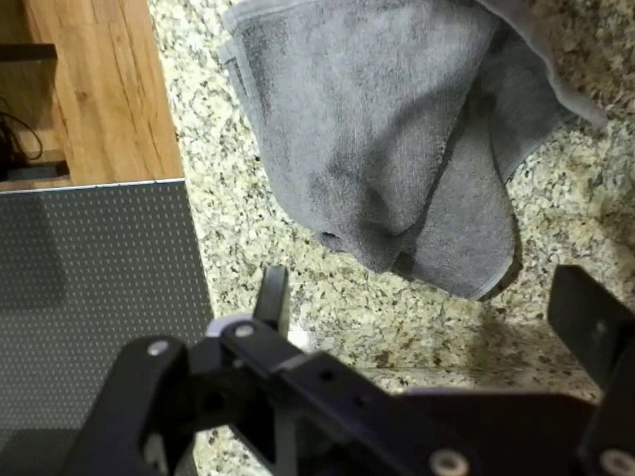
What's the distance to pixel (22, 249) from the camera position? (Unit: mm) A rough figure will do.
1531
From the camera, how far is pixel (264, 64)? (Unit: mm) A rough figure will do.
449
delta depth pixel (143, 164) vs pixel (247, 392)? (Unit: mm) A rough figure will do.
1275
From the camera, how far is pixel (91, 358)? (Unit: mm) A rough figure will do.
1657
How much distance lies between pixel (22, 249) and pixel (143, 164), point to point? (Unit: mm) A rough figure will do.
505
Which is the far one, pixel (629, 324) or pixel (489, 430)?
pixel (629, 324)
